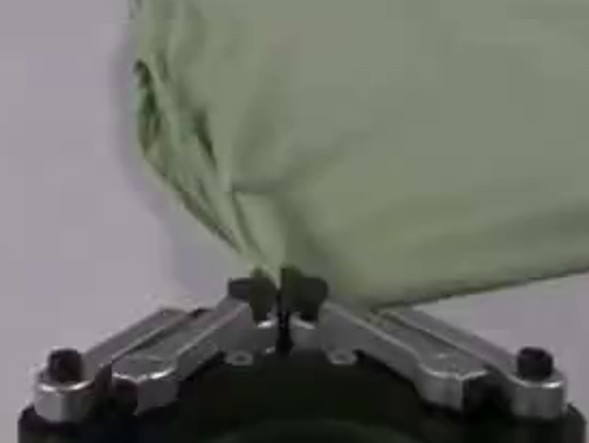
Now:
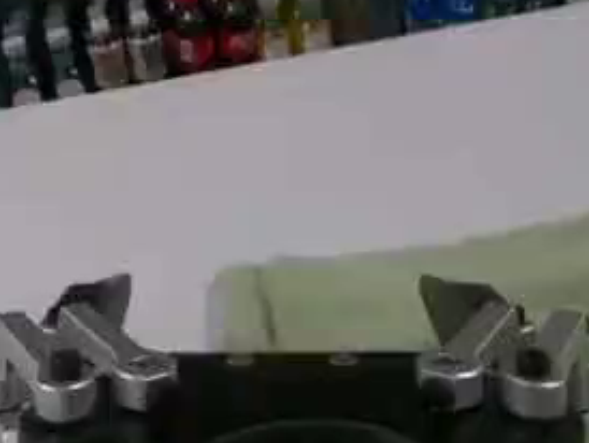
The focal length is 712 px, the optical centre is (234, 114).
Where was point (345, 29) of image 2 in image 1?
out of view
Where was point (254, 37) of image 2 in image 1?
out of view
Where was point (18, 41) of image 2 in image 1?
out of view
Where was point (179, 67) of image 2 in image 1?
out of view
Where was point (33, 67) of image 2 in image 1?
out of view
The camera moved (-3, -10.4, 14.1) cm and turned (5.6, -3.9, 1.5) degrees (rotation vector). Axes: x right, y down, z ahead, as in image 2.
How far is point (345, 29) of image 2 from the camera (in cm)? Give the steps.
In image 1: out of view, so can't triangulate
Depth by eye ≈ 122.1 cm
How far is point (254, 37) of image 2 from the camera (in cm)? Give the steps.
In image 1: out of view, so can't triangulate
Depth by eye ≈ 122.9 cm
